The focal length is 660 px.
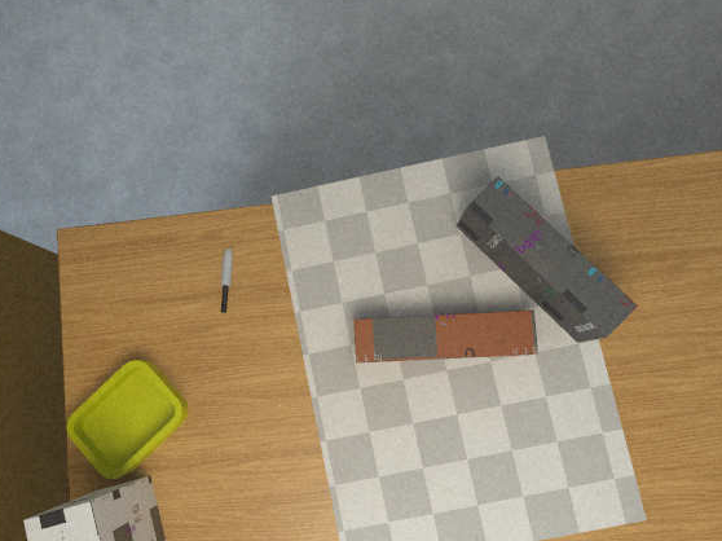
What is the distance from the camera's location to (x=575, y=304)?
24.57 inches

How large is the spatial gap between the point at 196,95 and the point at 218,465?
111.4 centimetres

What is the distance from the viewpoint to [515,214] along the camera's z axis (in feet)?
2.097

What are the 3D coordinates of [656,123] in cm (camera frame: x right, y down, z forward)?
(66.3, -32.8, 154.8)

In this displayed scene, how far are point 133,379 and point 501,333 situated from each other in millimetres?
393

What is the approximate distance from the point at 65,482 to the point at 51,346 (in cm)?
18.0

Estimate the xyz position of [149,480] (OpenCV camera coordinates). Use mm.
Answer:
(-224, 224, 674)

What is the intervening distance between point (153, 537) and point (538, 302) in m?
0.463

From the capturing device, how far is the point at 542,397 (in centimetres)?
69.3

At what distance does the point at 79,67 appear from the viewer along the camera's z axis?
5.201 ft

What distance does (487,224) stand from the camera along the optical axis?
64.0cm

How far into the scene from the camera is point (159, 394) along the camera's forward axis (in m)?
0.694

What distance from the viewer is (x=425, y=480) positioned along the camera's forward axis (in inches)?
26.74

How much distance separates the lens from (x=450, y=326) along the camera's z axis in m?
0.670

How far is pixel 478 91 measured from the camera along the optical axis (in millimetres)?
1565

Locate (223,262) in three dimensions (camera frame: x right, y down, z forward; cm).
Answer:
(-15.1, -0.9, 71.2)
